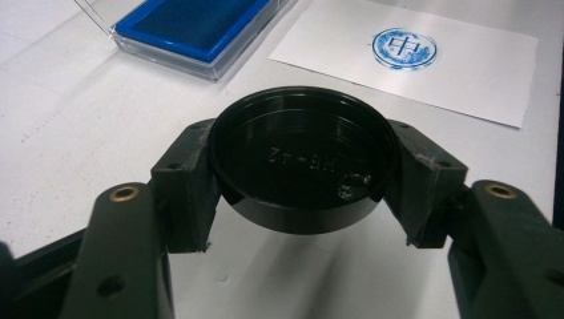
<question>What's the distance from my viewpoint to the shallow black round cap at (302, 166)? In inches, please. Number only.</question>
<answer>3.3</answer>
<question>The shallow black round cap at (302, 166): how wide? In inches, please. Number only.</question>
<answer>1.9</answer>
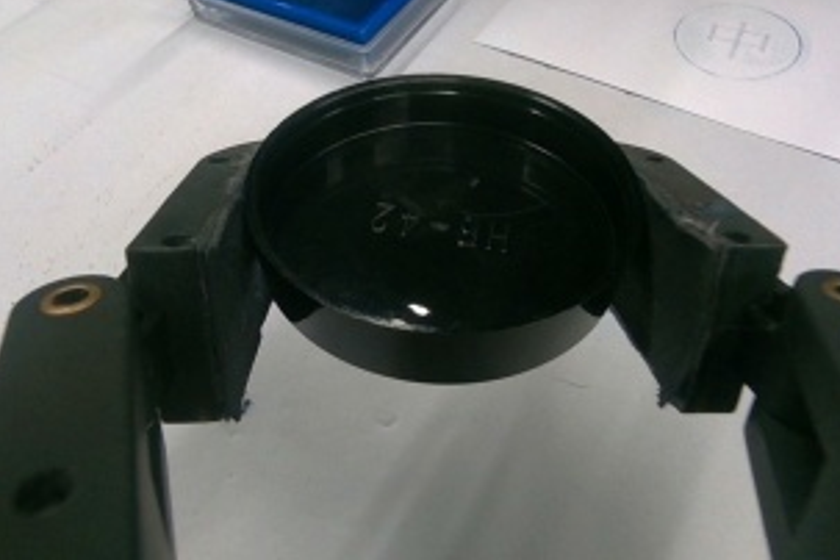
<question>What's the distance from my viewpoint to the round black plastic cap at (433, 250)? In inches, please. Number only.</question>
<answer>4.0</answer>
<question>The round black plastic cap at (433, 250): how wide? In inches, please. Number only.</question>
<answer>2.3</answer>
